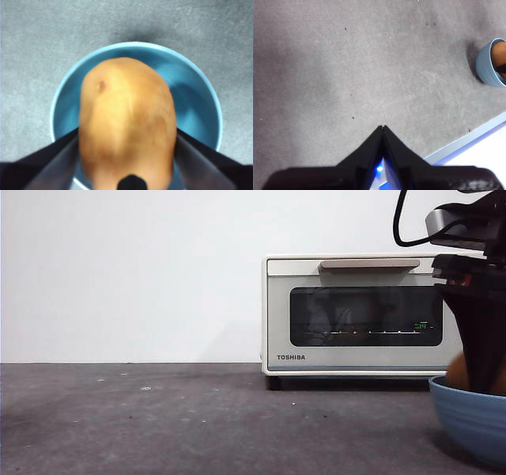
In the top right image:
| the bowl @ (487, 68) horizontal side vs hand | right |
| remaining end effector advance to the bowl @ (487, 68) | 0.292 metres |
